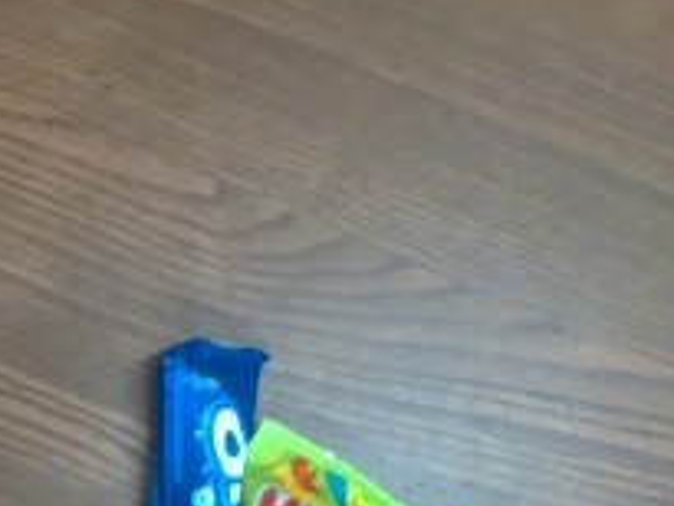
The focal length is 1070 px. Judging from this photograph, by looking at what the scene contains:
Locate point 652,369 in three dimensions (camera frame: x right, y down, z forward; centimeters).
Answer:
(15.7, 5.8, 54.5)

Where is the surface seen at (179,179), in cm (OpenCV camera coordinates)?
(-7.9, -3.7, 52.5)

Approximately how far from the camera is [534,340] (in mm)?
538

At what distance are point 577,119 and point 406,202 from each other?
0.107m

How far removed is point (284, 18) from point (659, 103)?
20.7 centimetres

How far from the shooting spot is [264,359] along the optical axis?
0.495 meters

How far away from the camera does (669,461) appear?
0.535 m

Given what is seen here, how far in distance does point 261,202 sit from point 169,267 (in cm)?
5.7

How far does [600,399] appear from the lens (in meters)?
0.536

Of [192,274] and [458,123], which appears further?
[458,123]

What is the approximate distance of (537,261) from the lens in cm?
54.9

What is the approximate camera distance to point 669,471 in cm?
53.3

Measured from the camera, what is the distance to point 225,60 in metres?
0.546

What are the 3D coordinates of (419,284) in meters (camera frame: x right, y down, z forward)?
(0.040, 0.015, 0.534)

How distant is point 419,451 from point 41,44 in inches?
10.82

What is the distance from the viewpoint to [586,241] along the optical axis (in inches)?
21.94

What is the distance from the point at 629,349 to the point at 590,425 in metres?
0.045

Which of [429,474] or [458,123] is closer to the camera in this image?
[429,474]

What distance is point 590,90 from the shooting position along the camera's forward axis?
581 mm
